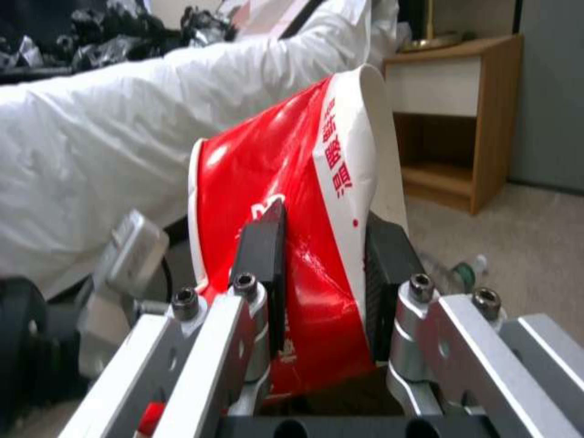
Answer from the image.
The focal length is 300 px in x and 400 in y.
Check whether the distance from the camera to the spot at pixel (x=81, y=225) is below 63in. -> Yes.
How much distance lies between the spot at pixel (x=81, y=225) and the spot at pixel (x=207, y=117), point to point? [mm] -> 361mm.
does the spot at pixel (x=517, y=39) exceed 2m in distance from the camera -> No.
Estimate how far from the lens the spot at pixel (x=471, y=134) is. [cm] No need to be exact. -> 135cm.
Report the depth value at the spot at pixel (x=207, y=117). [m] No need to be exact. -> 0.80m.
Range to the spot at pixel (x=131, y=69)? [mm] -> 730mm.
